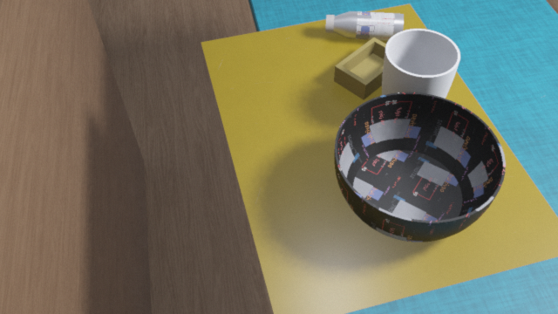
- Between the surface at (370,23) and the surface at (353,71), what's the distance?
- 90 mm
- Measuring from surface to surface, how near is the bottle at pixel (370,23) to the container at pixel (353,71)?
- 18 mm
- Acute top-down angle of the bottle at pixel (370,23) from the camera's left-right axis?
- 6 degrees
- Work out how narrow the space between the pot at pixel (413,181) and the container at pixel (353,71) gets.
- 82 mm
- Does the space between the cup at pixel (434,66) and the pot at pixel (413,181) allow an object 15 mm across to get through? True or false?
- false
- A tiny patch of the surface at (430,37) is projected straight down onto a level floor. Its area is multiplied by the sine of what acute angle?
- 1 degree
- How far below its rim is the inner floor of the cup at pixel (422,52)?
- 105 mm
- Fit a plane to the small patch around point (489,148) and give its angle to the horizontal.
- 85 degrees
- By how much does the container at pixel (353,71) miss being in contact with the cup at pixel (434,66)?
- 14 mm
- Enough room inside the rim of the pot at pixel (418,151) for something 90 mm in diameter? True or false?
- true
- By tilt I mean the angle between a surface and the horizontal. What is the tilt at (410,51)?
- 87 degrees
